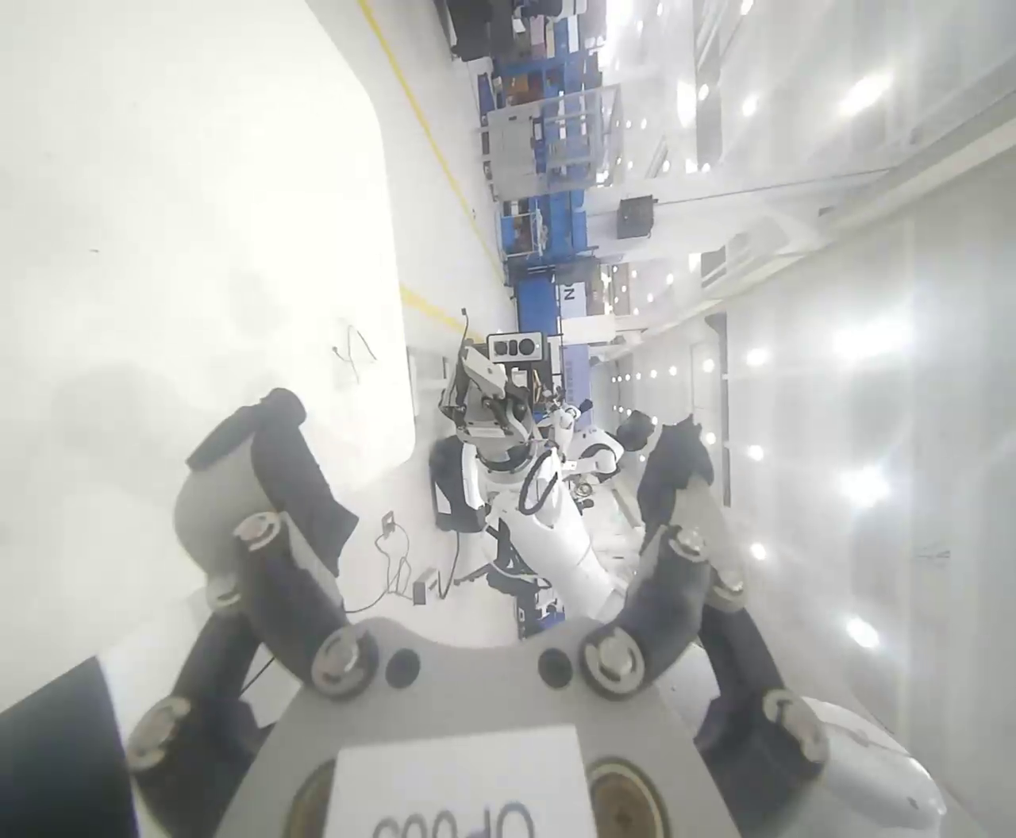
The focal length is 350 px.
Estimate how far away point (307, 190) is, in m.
0.410
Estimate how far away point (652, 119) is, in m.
5.355
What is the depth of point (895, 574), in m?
3.605
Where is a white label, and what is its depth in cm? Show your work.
Position in the image: (513, 784)
Edge pixels: (334, 781), (586, 781)
Size in the image = 586 − 334 = 252 px
Actual size ≈ 3.3 cm
Distance = focal length × actual size / size in the image = 350 × 3.3 / 252 = 4.6 cm
